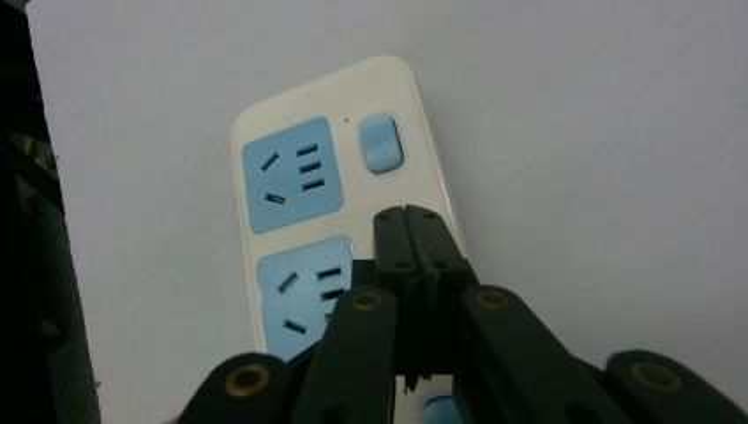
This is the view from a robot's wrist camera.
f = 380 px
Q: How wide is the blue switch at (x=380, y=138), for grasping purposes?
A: Something like 1.1 centimeters.
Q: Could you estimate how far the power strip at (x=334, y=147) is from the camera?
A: The depth is 12.4 centimeters.
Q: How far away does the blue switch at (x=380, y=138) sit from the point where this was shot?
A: About 11.9 centimeters from the camera.
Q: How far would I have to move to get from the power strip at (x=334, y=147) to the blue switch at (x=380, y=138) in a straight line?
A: About 1.6 centimeters apart.
